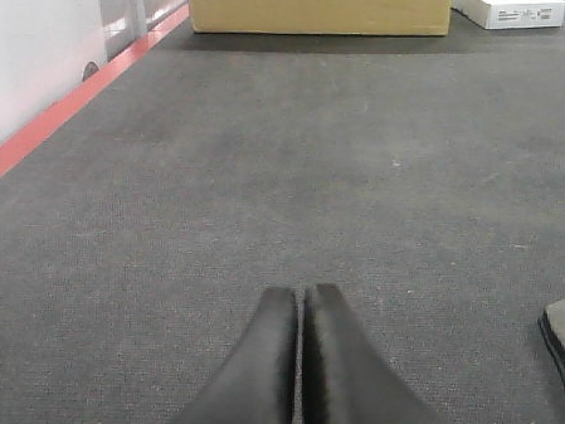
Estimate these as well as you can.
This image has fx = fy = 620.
**Give the depth of pixel (308, 76) relative to the camera. In m, please. Just the number.**
0.852

**What is the Euclidean distance between pixel (135, 346) and pixel (308, 76) in m? Just the number.**
0.561

**Is pixel (295, 242) in front of pixel (317, 76), as seen from the camera?**
yep

**depth check: pixel (390, 122) vs pixel (329, 179), which is farther**
pixel (390, 122)

